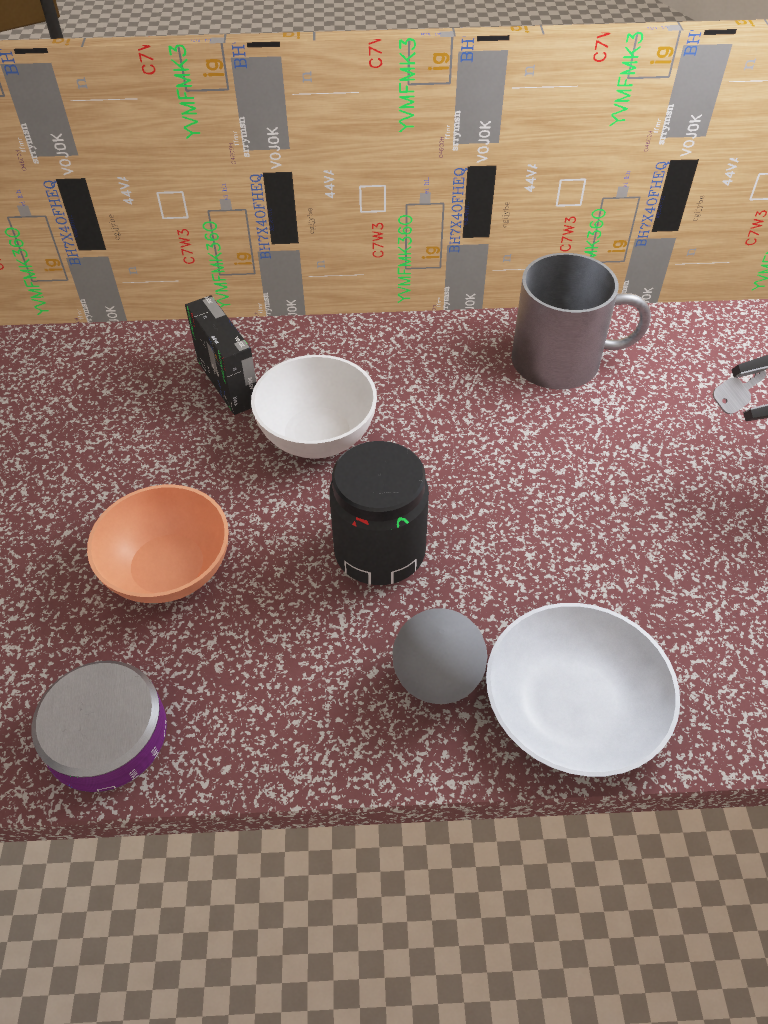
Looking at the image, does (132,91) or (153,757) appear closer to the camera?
(153,757)

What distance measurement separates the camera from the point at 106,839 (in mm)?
1460

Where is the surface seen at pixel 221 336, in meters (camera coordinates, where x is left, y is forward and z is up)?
(0.143, 0.786, 0.154)

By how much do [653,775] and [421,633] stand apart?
18.6cm

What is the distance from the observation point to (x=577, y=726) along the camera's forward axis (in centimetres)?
62.8

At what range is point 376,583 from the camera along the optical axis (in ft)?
2.291

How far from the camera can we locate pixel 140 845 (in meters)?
1.454

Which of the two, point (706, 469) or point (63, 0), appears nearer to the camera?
point (706, 469)

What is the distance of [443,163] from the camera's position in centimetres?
103.1

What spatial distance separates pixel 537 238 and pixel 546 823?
3.047ft

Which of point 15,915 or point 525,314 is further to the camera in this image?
point 15,915

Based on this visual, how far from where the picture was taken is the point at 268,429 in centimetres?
74.9

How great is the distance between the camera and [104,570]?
691 millimetres

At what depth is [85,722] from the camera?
599mm

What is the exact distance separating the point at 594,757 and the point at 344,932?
92.2 cm

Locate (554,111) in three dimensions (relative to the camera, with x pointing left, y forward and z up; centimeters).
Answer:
(-18.9, 98.8, 44.3)

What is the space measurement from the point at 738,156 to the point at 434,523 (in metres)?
0.636
